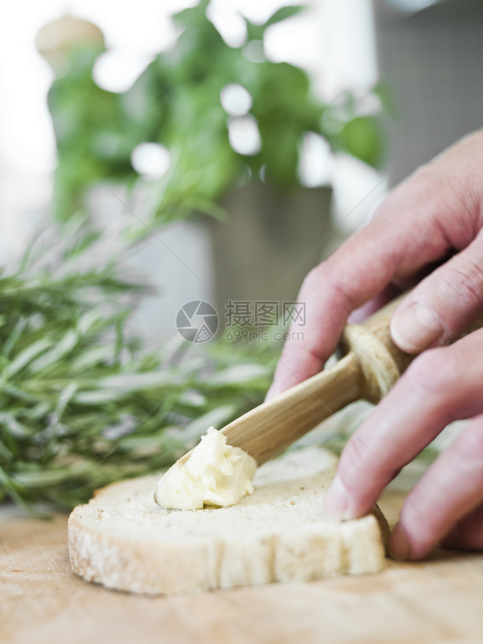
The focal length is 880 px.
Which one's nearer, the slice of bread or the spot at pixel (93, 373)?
the slice of bread

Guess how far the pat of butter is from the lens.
289 millimeters

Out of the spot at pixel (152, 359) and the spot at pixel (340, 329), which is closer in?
the spot at pixel (340, 329)

